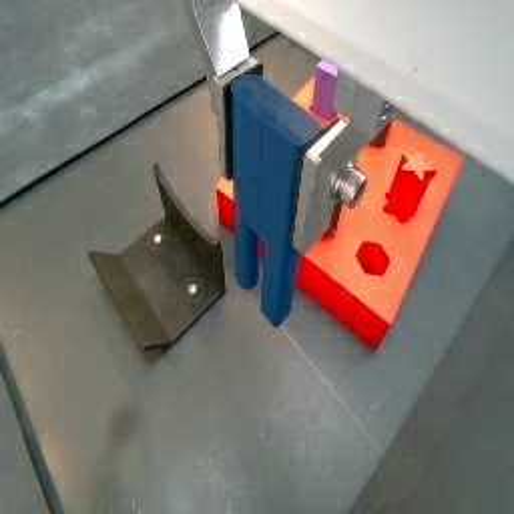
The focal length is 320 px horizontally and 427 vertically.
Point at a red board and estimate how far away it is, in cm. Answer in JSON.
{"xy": [362, 274], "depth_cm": 32.9}
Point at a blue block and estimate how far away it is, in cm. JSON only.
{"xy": [272, 135], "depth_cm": 11.7}
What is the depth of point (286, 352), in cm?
34.5
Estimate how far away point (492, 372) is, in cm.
29.0
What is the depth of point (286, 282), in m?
0.159
